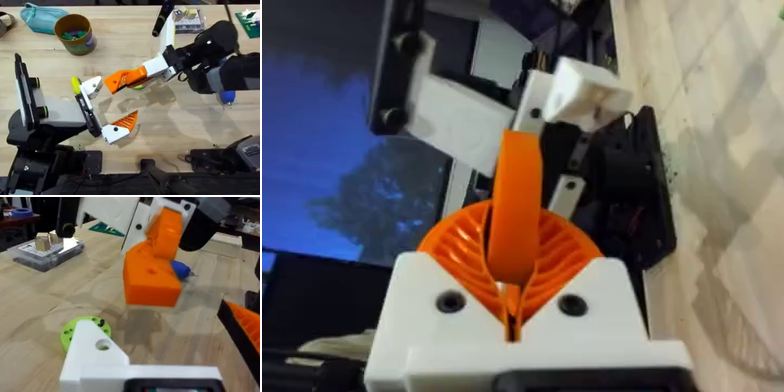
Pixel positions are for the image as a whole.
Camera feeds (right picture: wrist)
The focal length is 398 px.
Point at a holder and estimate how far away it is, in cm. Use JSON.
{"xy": [583, 89], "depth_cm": 23.4}
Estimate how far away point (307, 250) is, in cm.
201.9
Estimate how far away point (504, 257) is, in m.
0.138
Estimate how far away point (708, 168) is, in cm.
37.2
